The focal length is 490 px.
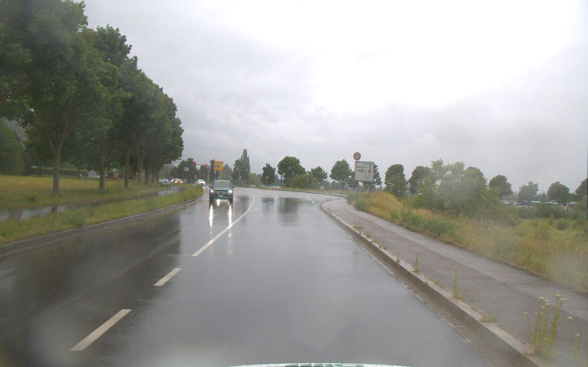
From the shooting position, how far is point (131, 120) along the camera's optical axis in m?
37.7

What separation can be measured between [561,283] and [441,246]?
448cm

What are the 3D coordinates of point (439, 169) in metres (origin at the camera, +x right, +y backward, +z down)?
(8.24, -28.87, -0.62)

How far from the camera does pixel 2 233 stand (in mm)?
11417

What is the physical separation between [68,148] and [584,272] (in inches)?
1338

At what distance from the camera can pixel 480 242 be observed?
36.3 ft

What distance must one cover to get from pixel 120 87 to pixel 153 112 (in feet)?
13.7

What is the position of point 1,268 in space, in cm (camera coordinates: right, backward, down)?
(-613, -1018, 173)

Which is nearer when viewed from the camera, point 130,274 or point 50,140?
point 130,274

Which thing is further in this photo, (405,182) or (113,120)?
(405,182)

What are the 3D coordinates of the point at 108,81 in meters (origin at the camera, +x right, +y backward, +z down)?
(-11.05, -28.77, -5.50)

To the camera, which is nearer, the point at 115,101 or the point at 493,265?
the point at 493,265

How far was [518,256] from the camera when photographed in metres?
9.28

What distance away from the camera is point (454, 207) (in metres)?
27.7

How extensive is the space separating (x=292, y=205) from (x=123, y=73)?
15.7 m

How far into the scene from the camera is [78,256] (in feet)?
46.4

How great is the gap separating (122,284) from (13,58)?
510 inches

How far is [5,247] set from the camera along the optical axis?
1012 cm

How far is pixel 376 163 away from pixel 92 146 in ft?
77.1

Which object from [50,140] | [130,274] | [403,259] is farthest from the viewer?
[50,140]

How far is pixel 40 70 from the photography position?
2103 cm

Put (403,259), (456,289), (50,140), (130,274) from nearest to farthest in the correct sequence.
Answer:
(456,289), (130,274), (403,259), (50,140)

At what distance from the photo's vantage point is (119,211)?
1974 centimetres
